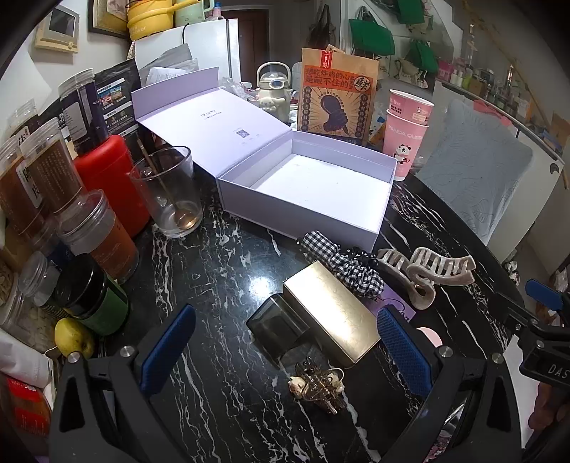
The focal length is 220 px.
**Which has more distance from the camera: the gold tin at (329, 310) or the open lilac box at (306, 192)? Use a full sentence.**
From the camera's viewpoint, the farther of the open lilac box at (306, 192) and the gold tin at (329, 310) is the open lilac box.

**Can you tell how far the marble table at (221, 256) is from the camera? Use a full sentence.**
The camera depth at the marble table at (221, 256) is 271 millimetres.

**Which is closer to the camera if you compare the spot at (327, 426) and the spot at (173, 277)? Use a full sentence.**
Weighing the spot at (327, 426) against the spot at (173, 277) for camera distance, the nearer is the spot at (327, 426).

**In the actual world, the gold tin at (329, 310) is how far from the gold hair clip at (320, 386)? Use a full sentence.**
The segment joining the gold tin at (329, 310) and the gold hair clip at (320, 386) has a length of 68 millimetres.

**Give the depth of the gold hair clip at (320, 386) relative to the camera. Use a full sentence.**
In this image, the depth of the gold hair clip at (320, 386) is roughly 143 millimetres.

